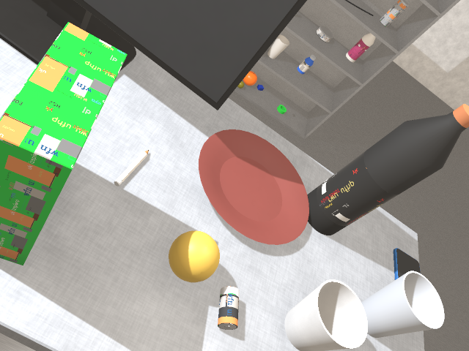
So how far away from us is the plate near x=253, y=186 in this picture?
Options: 114.9 cm | 72.8 cm | 181.5 cm
72.8 cm
Checking: how far is the pencil near x=131, y=168 from the plate near x=253, y=186?
Options: 15.4 cm | 22.1 cm
22.1 cm
What is the depth value of the cup near x=334, y=316?
Options: 277.4 cm | 62.2 cm | 131.4 cm
62.2 cm
The spot at pixel x=174, y=216 to the cup near x=334, y=316, how far?
Options: 14.4 cm | 27.8 cm
27.8 cm
If you stretched a string from the spot at pixel x=291, y=81 straight to the spot at pixel x=61, y=212, how long would it be?
Options: 113.9 cm | 183.9 cm
183.9 cm
is the spot at pixel x=93, y=199 more distant from the lens than the spot at pixel x=291, y=81
Options: Yes | No
No
Checking: how far is the spot at pixel x=61, y=212 from my camera right now?
Options: 113.7 cm | 52.1 cm
52.1 cm
What's the range from the camera to the spot at pixel x=63, y=63?
Options: 19.0 cm | 37.8 cm
37.8 cm
